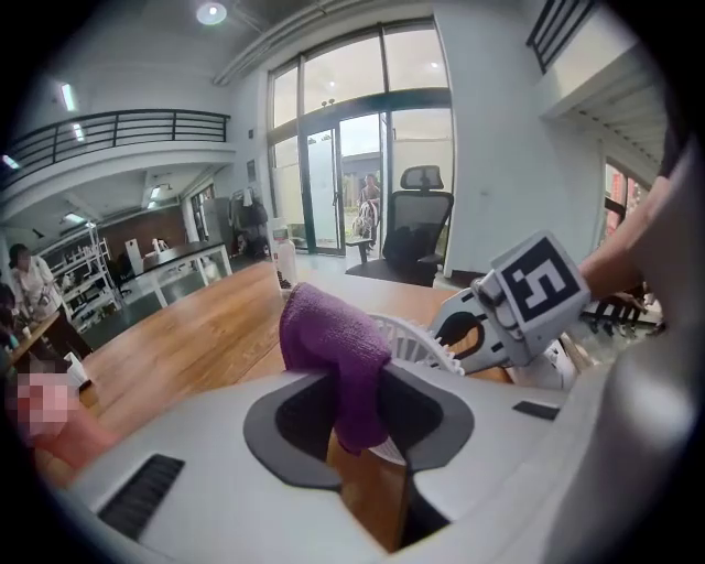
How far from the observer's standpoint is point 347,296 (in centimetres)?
43.4

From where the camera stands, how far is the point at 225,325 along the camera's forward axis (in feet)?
1.029

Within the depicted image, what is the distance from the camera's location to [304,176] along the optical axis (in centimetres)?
277.9

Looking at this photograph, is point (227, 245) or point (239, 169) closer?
point (239, 169)

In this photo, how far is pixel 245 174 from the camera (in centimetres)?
291.2

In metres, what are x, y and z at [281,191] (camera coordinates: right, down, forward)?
(-1.588, -1.903, 3.168)

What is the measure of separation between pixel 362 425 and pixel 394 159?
2.922 meters

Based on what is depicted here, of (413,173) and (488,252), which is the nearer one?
(413,173)

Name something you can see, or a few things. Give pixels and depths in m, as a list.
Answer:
- purple cloth (332, 336): 0.091 m

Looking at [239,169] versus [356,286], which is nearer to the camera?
[356,286]

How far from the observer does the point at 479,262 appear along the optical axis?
2029 mm

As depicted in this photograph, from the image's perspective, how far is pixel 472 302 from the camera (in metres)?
0.166

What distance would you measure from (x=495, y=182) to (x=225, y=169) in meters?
5.402

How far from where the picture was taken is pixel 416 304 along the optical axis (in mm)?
391

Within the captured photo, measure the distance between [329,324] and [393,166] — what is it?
111.96 inches

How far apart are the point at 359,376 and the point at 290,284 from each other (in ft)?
1.359

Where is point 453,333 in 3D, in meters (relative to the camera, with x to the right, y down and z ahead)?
(0.126, 0.069, 0.190)

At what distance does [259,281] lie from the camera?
52.1 cm
